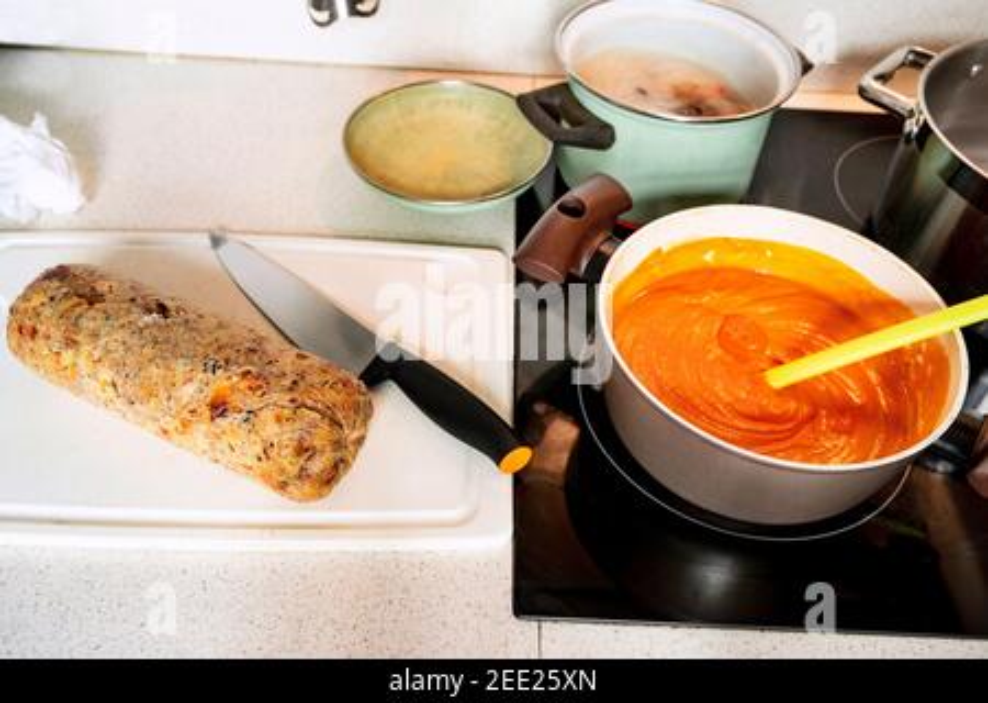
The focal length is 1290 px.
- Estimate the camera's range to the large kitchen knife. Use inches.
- Close to 38 in.
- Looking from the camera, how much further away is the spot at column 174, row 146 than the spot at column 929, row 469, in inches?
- My estimate is 10 in.
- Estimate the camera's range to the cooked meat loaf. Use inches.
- The depth is 35 in.
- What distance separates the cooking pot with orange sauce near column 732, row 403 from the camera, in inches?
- Around 36 in.
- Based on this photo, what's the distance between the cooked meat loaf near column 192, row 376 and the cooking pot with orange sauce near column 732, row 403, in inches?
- Around 15 in.
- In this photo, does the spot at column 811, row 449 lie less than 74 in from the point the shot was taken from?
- Yep.
